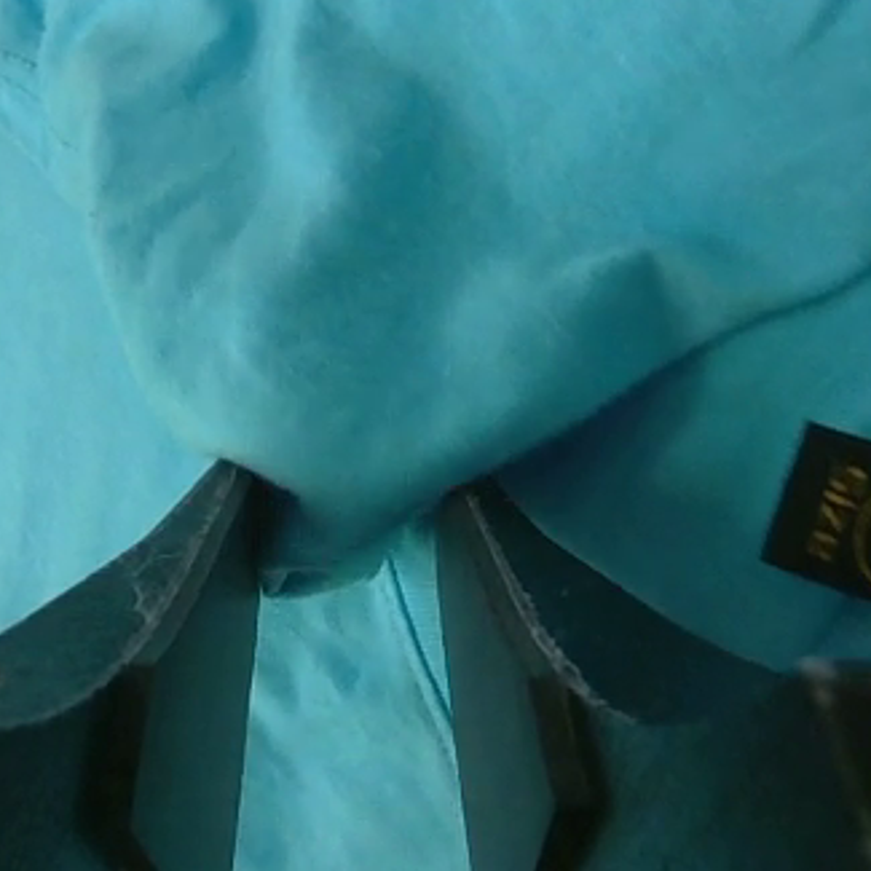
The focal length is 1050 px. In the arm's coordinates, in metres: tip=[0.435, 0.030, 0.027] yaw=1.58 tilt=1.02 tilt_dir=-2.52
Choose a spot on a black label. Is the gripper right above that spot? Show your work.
Black label: pixel (866, 510)
Going straight down, the gripper lands at: (346, 483)
Gap right in the image ≈ 0.066 m
Gap up in the image ≈ 0.005 m, after correcting for the viewing angle (in raw pixels, the point is below the landing spot)
Image right, in the arm's axes = (cos(yaw), sin(yaw)) = (cos(1.58), sin(1.58)) = (-0.009, 1.000)
Image up, in the arm's axes = (-sin(yaw), cos(yaw)) = (-1.000, -0.009)
Move = gap right * image right + gap up * image up = 0.066 * (-0.009, 1.000) + 0.005 * (-1.000, -0.009) = (-0.006, 0.066) m
New position = tip + move = (0.435, 0.030) + (-0.006, 0.066) = (0.429, 0.096) m
Distance to move = sqrt((-0.006)^2 + 0.066^2) = 0.066 m
Lined up (within 0.02 m)? 0.066 >= 0.02, so no
